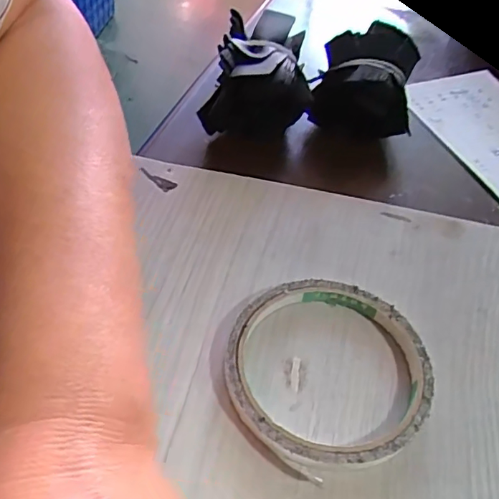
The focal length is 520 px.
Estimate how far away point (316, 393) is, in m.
0.23
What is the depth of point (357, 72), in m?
0.34
